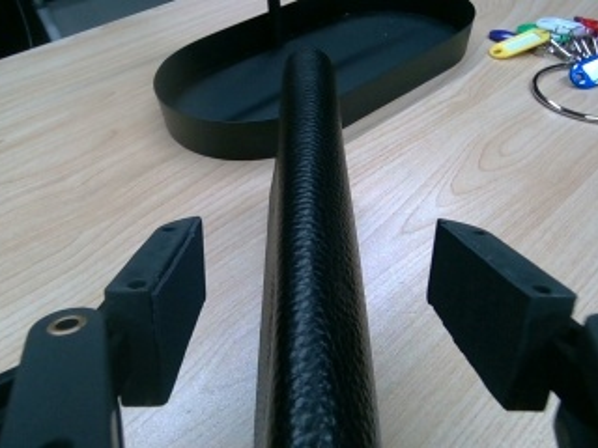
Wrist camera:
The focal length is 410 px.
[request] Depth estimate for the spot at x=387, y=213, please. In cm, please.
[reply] From the lens, the spot at x=387, y=213 is about 23.4 centimeters away.
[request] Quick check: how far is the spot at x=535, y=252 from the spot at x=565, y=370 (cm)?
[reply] A string stretched from the spot at x=535, y=252 to the spot at x=565, y=370 would measure 16.1 centimeters.
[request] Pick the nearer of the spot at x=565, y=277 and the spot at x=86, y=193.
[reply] When the spot at x=565, y=277 and the spot at x=86, y=193 are compared by distance to the camera, the closer is the spot at x=565, y=277.
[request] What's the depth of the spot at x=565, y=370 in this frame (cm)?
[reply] The spot at x=565, y=370 appears at a camera distance of 6.8 centimeters.
